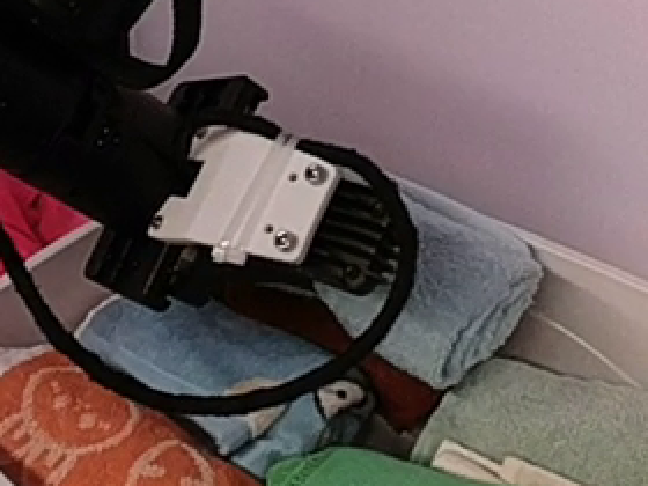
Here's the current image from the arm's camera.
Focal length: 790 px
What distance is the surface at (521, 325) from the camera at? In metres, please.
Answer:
0.425 m
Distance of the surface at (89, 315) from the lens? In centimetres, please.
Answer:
40.0 cm
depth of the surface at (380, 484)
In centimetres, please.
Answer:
29.1 cm
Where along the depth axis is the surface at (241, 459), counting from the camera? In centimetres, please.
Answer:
32.9 cm
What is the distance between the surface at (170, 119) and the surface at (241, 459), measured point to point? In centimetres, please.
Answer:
14.5 cm
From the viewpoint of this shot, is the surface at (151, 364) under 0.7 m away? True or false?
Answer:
true
